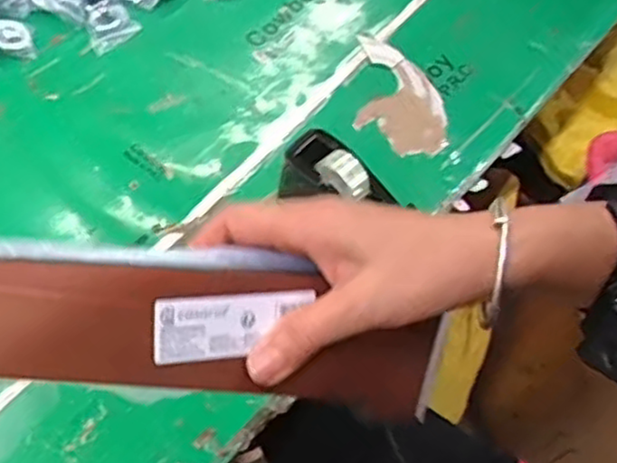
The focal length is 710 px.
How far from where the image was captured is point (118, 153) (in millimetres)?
615

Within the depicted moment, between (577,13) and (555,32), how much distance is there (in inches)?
1.26

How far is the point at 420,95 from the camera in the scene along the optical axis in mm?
654

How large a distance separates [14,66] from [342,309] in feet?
1.526

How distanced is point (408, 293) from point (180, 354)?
106 millimetres

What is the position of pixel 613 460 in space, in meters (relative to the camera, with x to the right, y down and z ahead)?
(0.375, 0.282, 0.853)

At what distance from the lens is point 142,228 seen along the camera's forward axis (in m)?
0.581

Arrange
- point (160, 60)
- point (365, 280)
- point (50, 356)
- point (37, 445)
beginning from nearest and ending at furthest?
point (50, 356) → point (365, 280) → point (37, 445) → point (160, 60)

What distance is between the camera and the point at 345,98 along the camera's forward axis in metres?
0.648

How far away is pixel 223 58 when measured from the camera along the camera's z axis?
0.672m

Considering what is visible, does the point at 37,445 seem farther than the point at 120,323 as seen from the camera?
Yes

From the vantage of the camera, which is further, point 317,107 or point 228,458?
point 317,107

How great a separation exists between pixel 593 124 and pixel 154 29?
61.1 centimetres

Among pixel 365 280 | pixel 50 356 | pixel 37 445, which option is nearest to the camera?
pixel 50 356

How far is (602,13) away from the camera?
0.697m

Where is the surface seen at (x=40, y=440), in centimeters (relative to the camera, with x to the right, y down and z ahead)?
(-19.1, 14.9, 49.3)

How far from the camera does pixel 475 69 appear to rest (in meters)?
0.682

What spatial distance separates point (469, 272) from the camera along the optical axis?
323 mm

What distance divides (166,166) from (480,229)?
346mm

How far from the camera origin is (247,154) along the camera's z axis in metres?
0.618

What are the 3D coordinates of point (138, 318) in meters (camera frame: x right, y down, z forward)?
(-0.074, 0.038, 0.307)

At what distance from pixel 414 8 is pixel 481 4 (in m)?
0.064

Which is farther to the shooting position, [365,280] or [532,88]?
[532,88]
